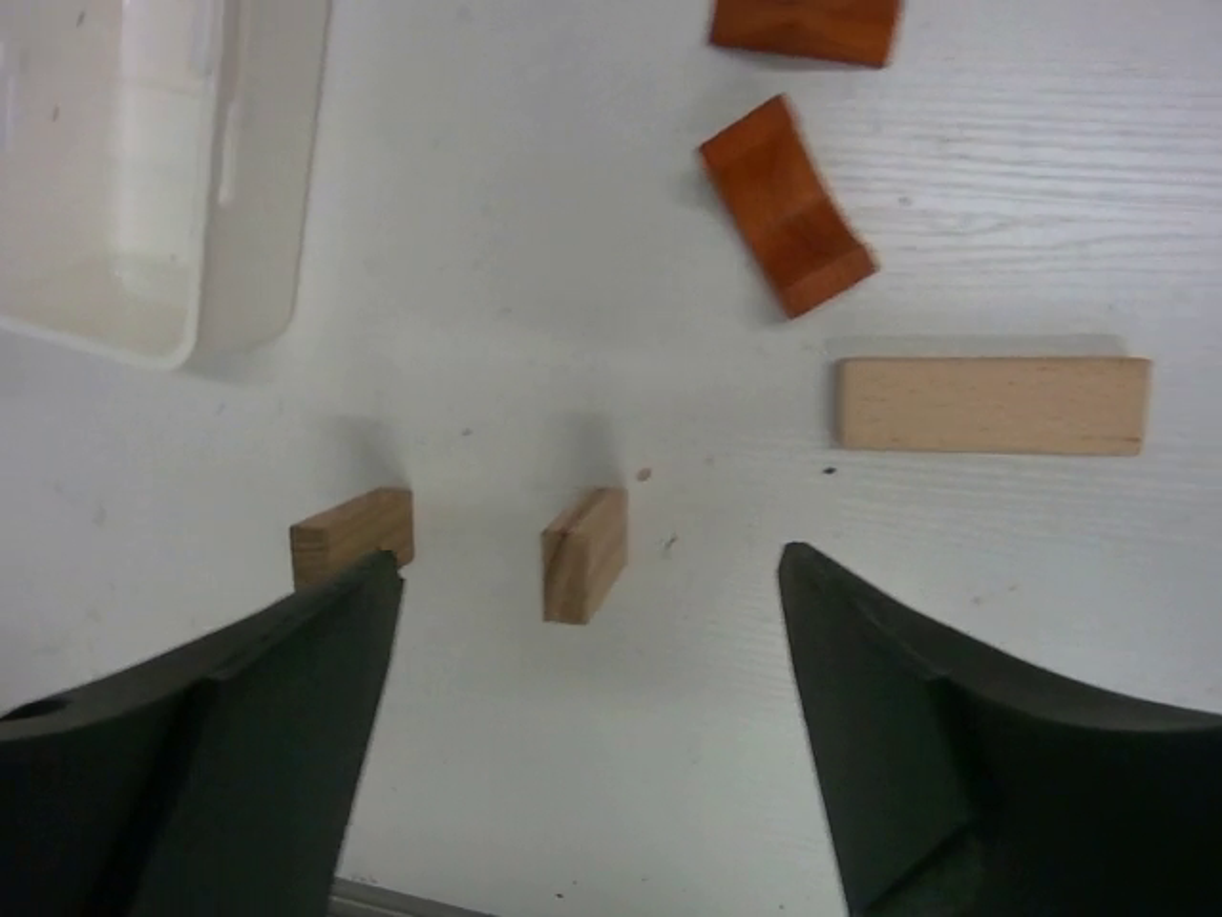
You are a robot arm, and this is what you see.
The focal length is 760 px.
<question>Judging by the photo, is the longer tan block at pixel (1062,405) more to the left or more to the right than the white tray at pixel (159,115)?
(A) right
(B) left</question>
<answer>A</answer>
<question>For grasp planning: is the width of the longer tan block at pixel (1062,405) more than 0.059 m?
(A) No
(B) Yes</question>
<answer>A</answer>
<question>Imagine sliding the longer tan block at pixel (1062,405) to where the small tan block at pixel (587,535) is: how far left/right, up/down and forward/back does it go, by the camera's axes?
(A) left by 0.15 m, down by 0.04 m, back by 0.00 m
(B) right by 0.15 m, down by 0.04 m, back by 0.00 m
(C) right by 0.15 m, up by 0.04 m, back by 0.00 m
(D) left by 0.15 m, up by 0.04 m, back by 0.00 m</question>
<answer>A</answer>
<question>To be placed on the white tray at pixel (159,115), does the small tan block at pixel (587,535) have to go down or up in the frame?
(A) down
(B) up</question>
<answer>B</answer>
